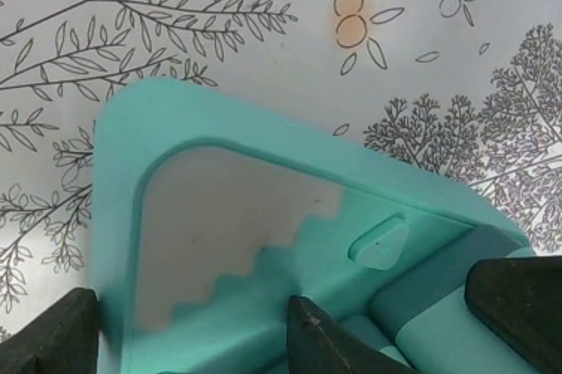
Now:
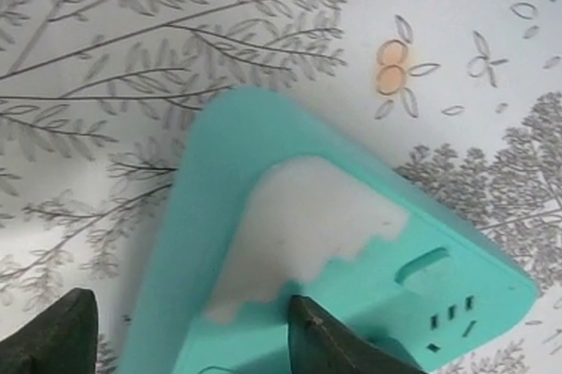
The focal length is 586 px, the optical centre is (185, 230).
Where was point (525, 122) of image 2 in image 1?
[514, 62]
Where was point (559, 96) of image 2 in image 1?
[550, 28]
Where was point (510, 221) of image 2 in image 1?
[511, 171]
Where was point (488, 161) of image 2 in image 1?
[476, 109]
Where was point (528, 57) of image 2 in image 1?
out of view
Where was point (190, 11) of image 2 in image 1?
out of view
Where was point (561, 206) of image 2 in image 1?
out of view
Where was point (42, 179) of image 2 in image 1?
out of view
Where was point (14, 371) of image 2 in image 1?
on the gripper
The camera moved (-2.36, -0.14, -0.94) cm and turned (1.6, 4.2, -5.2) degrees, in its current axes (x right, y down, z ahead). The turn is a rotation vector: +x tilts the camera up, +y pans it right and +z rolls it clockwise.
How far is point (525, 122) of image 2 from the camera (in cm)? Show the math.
In image 1: (514, 62)
Lens distortion: small
Without the rotation = (514, 62) rotated by (-1.6, -4.2, 5.2) degrees = (470, 113)
Shift in x = 470 − 525 = -55 px
Pixels from centre = 470 − 185 = 285 px
Depth = (focal length × move right − pixels from centre × move ahead) / shift = (586 × (-2.36) − 285 × (-0.94)) / (-55) = (-1382.96 − (-267.9)) / (-55) = -1115.06 / (-55) = 20.3 cm
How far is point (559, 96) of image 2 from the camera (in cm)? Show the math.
In image 1: (550, 28)
Lens distortion: too large to triangulate
Depth by eye ≈ 19.9 cm
